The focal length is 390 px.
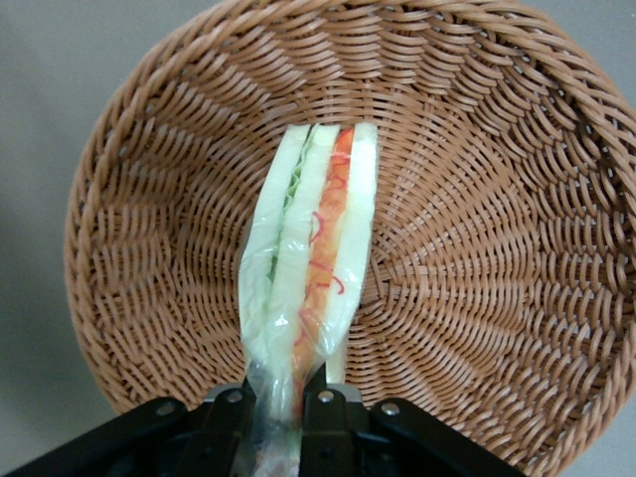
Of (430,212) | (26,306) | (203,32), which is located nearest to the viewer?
(203,32)

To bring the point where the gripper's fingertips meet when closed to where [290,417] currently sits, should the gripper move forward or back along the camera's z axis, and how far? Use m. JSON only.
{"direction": "back", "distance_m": 0.039}

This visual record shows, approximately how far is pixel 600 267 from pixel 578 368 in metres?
0.056

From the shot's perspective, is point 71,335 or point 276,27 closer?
point 276,27

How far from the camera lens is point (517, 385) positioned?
0.749 ft

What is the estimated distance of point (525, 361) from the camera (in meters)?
0.230

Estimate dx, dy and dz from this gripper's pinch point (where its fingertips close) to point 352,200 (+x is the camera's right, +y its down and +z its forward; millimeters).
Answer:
(26, -71, 4)

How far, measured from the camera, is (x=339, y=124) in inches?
8.17

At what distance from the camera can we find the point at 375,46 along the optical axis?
181mm

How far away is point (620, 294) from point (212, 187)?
21.9 cm

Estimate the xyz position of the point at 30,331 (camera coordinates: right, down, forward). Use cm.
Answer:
(-20.1, 6.1, 26.5)

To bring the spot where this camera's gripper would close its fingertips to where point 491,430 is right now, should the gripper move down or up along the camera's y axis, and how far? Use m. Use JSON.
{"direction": "down", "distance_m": 0.059}

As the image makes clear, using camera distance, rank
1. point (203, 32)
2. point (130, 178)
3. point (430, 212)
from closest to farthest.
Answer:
point (203, 32)
point (130, 178)
point (430, 212)

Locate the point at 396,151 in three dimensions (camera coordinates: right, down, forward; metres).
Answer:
(0.041, -0.050, 0.209)

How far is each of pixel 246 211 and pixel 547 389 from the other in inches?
7.76

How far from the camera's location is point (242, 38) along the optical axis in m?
0.167

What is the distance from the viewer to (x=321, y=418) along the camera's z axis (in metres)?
0.106

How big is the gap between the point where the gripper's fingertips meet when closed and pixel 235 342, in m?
0.090

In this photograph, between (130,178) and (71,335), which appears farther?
(71,335)

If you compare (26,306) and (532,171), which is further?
(26,306)

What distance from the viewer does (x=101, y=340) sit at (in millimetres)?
205

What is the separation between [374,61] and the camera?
0.627 ft

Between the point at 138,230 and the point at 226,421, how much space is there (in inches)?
5.65

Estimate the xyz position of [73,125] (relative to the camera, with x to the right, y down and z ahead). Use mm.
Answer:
(-148, -71, 229)

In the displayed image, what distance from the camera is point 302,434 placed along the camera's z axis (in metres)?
0.094

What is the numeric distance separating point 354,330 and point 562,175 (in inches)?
5.54

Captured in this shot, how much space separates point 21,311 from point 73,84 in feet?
0.513
